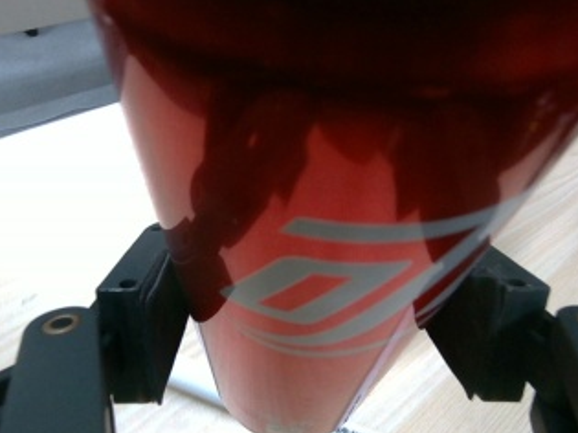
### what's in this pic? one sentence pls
A shiny red can-like container with a silver logo sits between two black gripper fingers, above a light wood-look surface with something white on it.

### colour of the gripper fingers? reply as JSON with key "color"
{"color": "black"}

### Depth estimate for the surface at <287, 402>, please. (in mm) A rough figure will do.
about 88 millimeters

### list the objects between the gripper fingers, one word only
can

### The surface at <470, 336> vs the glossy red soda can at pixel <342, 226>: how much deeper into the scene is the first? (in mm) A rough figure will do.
about 31 millimeters

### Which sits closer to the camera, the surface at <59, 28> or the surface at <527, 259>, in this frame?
the surface at <527, 259>

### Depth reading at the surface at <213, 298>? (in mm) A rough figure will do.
about 69 millimeters

